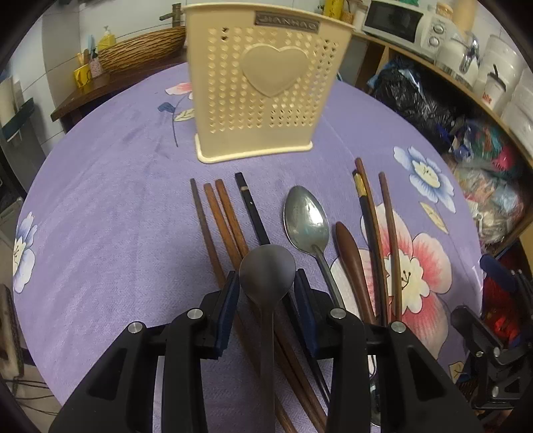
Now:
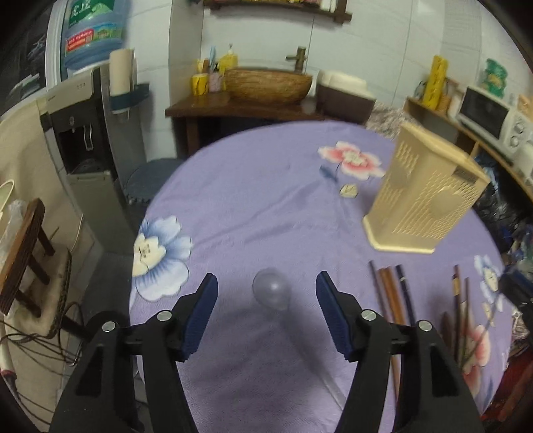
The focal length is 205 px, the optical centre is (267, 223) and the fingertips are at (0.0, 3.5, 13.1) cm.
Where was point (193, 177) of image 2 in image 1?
[48, 168]
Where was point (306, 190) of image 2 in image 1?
[135, 132]
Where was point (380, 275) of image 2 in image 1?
[205, 192]
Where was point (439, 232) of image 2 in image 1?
[300, 115]
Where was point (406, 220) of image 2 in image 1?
[221, 109]
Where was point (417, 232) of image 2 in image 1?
[257, 123]
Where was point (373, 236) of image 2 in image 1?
[201, 149]
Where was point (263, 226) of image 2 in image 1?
[81, 185]
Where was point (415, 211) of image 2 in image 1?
[223, 93]
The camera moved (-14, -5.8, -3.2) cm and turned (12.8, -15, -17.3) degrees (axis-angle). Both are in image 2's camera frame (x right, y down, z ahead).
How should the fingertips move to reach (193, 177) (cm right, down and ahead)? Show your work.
Same point in image 1: (48, 168)
Lens distortion: too large to triangulate
Depth ≈ 30.7 cm
Right of the camera ≈ -11.8 cm
Down from the camera ≈ -7.5 cm
From the fingertips = (right, down, depth) − fingertips = (-11.8, -7.5, 30.7) − (0.0, 3.5, 13.1) = (-11.8, -11.0, 17.6) cm
Between the fingers? no
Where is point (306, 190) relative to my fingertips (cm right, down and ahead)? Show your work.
Same point in image 1: (135, 132)
Lens distortion: too large to triangulate
Depth ≈ 31.1 cm
Right of the camera ≈ 6.1 cm
Down from the camera ≈ -5.2 cm
From the fingertips = (right, down, depth) − fingertips = (6.1, -5.2, 31.1) − (0.0, 3.5, 13.1) = (6.1, -8.7, 18.0) cm
Between the fingers? no
